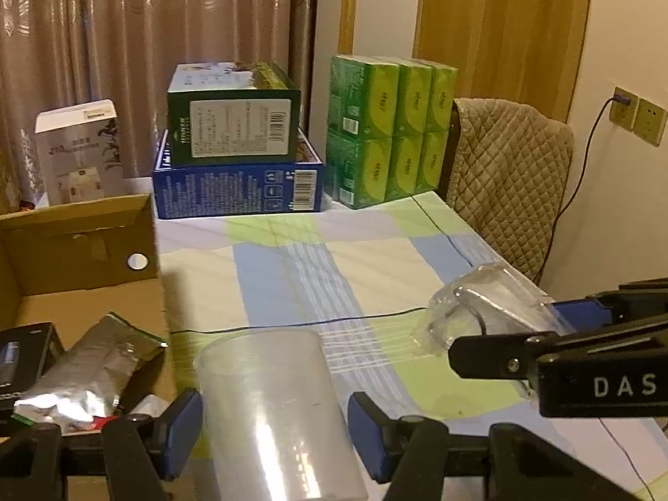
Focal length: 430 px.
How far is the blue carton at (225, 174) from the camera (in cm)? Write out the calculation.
True size: about 28.0 cm
Endpoints: (152, 174), (324, 174)
Size in pixels = 324 - 152 = 172 px
Distance = focal length * true size / size in pixels = 430 * 28.0 / 172 = 70.0 cm
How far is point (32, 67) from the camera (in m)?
1.269
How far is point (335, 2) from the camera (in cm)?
111.0
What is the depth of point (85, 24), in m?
1.206
